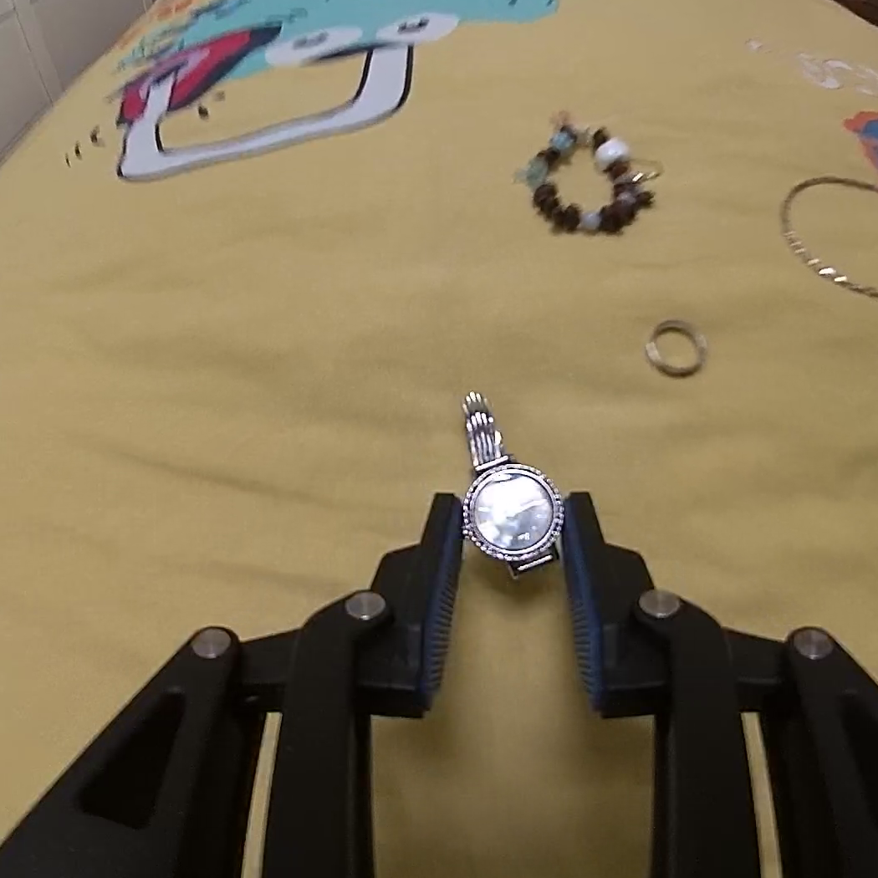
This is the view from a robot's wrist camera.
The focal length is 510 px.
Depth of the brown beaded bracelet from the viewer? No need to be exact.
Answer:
0.21m
